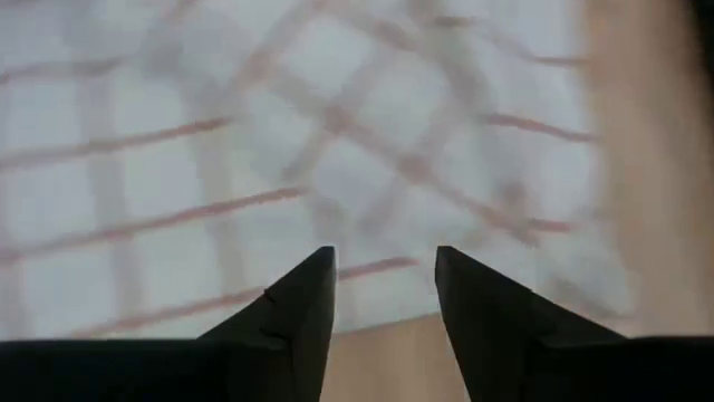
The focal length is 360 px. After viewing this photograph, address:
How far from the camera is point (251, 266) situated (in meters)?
0.231

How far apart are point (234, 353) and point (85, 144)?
0.268 metres

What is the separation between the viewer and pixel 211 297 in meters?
0.229

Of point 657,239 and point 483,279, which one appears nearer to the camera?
point 483,279

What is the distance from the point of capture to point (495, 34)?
0.248 meters

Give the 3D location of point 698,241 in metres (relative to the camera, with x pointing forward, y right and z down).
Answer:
(0.234, 0.224, 0.026)

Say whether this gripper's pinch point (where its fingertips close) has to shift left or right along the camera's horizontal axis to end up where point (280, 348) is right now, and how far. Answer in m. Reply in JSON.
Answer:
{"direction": "left", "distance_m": 0.021}

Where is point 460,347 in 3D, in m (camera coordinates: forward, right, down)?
(0.087, 0.025, 0.035)

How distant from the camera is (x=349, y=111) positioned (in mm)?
242

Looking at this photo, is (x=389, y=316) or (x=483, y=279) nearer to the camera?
(x=483, y=279)

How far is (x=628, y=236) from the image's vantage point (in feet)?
0.768

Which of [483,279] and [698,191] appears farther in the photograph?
[698,191]

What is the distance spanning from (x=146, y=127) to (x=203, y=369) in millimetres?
249

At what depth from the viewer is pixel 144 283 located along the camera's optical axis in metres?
0.229

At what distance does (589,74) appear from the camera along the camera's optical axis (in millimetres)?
245

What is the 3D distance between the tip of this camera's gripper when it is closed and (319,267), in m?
0.030

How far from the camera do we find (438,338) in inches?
8.94

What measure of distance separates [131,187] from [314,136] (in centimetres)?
12.5

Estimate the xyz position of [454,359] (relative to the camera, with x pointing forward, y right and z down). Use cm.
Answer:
(22.5, 6.2, 9.8)

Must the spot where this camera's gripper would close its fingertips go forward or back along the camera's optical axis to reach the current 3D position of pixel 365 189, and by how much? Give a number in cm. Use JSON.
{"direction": "forward", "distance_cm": 12.7}

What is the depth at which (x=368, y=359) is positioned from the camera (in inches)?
8.89

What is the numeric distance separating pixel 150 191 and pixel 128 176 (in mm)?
17

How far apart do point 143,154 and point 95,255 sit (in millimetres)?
71

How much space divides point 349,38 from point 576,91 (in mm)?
159

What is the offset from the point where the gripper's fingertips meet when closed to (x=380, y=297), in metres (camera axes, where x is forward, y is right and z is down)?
(0.121, 0.006, 0.042)
